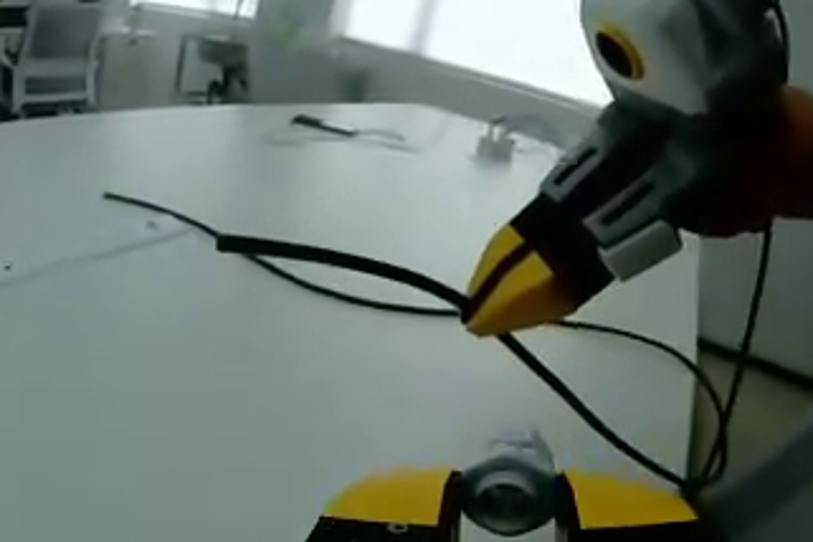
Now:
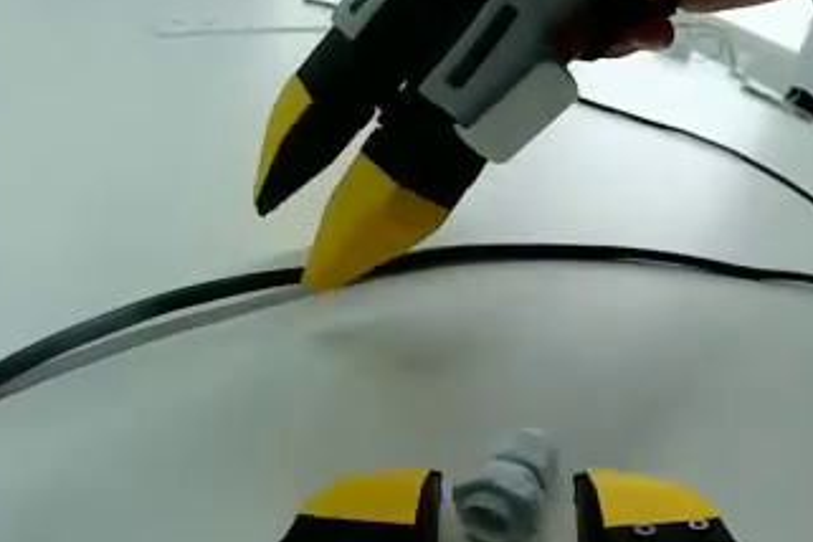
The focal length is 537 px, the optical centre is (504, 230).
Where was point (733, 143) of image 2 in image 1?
hidden
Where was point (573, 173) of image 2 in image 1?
[339, 430]
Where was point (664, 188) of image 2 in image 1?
[438, 416]
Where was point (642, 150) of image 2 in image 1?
[421, 360]
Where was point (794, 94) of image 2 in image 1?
hidden
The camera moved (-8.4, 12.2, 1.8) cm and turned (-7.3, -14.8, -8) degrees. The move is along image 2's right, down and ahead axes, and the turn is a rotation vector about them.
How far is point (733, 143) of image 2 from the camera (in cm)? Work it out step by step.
In image 1: hidden, so can't triangulate
Depth ≈ 62.7 cm
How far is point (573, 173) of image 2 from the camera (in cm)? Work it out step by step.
In image 1: (339, 430)
Lens distortion: too large to triangulate
Depth ≈ 36.0 cm
